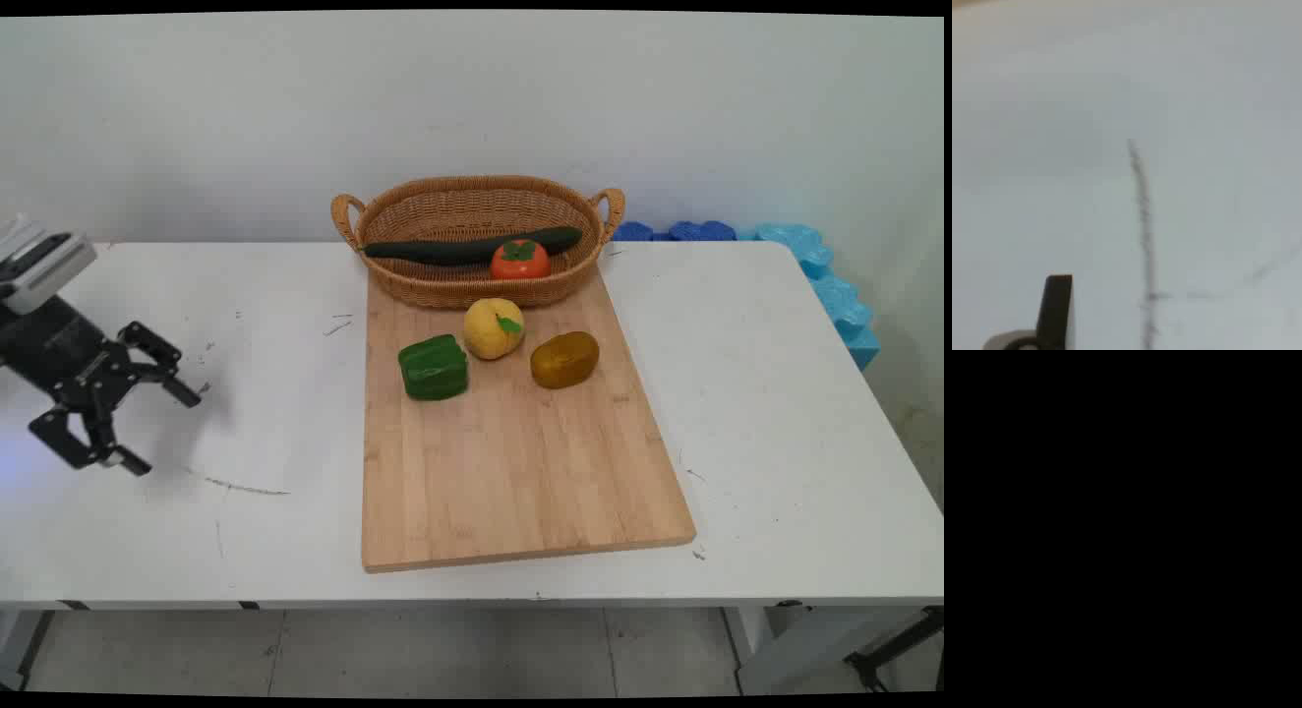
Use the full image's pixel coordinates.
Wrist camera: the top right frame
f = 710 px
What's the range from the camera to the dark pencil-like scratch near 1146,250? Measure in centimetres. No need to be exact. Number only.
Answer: 29
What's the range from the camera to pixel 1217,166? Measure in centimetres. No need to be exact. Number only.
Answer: 31
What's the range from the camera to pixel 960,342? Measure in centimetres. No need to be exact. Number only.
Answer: 27
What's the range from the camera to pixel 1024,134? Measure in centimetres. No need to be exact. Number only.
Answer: 30
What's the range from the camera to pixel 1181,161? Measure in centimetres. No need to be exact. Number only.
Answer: 31
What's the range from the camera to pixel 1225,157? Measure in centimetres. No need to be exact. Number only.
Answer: 31
